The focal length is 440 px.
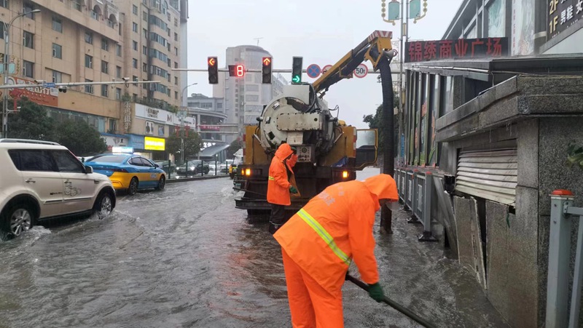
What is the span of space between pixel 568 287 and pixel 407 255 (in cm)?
364

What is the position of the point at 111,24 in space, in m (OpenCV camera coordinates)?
(-19.65, -15.25, 48.00)

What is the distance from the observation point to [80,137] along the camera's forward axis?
32.8m

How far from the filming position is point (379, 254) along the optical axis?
6742mm

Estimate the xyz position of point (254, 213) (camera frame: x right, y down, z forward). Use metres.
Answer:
(-0.85, 1.14, 10.13)

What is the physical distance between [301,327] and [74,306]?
8.52ft

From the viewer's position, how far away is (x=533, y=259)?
3.30m

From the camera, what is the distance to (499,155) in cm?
438

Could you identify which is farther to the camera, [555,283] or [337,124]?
[337,124]

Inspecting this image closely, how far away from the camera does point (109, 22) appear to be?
156 ft

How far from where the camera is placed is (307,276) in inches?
109

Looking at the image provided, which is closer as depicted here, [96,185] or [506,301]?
[506,301]

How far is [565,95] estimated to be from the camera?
320 cm

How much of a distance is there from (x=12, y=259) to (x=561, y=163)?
6.49m

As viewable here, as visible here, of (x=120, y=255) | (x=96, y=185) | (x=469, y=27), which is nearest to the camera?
(x=120, y=255)

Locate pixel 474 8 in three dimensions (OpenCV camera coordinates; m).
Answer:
(11.42, -9.76, 27.56)

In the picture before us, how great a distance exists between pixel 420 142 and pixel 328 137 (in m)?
3.69

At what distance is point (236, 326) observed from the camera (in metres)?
3.90

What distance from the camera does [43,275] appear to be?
5.30m

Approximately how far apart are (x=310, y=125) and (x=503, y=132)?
469cm

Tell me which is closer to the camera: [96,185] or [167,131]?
[96,185]

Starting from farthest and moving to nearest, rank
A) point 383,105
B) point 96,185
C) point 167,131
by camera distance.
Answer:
point 167,131
point 96,185
point 383,105

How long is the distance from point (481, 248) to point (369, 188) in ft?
7.90
